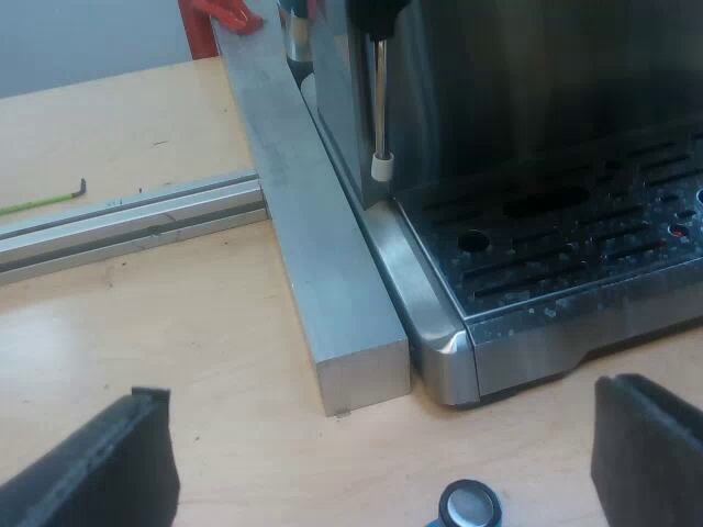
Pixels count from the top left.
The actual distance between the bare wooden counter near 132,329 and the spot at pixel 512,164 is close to 268 millimeters.
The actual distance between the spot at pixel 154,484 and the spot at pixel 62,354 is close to 350 millimeters.
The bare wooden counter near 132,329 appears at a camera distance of 434 millimeters.
